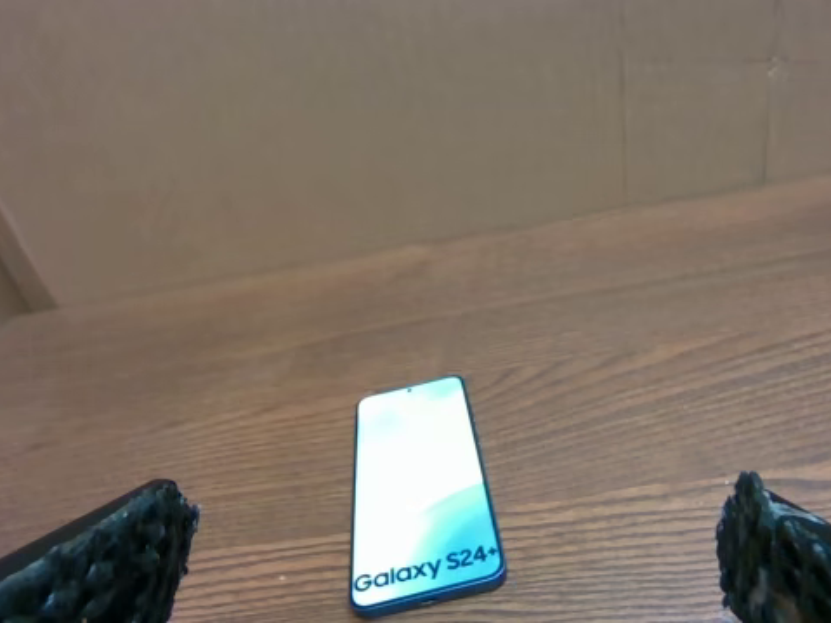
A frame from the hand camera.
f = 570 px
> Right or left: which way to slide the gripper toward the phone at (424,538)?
left
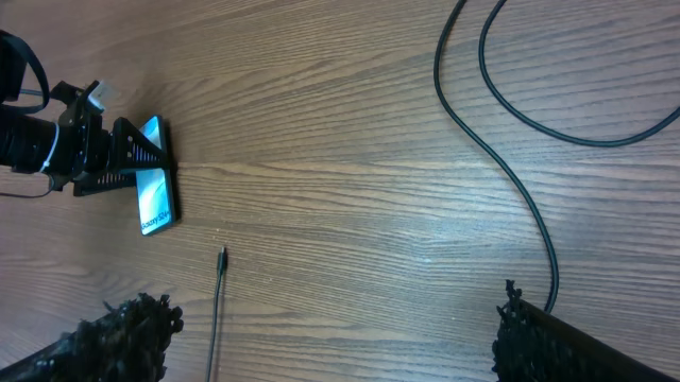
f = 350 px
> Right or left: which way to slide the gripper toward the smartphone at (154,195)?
left
